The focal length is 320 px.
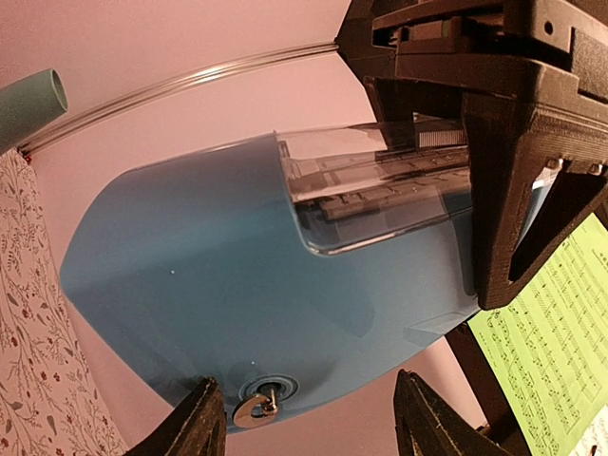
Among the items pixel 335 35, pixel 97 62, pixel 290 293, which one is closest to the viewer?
pixel 290 293

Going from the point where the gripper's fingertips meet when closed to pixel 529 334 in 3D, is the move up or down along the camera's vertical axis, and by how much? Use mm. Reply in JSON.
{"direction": "down", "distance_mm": 40}

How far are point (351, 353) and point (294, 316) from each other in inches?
1.13

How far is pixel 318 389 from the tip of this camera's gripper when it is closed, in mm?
14

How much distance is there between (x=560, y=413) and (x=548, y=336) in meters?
0.076

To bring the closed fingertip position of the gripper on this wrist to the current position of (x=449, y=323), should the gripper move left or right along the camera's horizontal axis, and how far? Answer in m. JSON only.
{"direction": "right", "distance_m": 0.053}

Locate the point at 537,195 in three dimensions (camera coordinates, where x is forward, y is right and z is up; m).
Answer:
(0.094, 0.082, 0.011)

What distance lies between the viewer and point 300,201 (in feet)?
0.267

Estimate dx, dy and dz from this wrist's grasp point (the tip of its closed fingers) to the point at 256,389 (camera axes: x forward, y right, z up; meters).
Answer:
(0.003, -0.018, -0.002)

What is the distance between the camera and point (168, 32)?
1.952 feet

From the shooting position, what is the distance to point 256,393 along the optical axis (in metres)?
0.094

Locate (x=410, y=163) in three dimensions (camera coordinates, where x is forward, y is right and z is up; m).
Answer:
(0.096, 0.033, 0.019)

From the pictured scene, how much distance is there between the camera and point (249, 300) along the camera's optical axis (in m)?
0.080

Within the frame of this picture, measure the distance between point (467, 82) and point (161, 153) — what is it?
75.8 centimetres

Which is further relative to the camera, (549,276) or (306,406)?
(549,276)

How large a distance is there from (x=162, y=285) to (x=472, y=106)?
0.086m

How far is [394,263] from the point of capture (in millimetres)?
87

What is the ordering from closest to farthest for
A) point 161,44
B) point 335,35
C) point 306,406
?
point 306,406, point 161,44, point 335,35

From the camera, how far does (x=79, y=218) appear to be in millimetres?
616

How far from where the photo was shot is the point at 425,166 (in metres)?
0.094

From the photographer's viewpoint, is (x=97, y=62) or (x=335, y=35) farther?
(x=335, y=35)

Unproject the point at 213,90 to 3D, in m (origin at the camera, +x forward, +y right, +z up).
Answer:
(0.791, -0.246, 0.361)

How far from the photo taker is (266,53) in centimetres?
83.2

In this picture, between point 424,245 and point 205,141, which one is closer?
point 424,245

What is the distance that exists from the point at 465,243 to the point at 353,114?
2.758 ft

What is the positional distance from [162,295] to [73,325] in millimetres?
681

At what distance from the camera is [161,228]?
0.073 meters
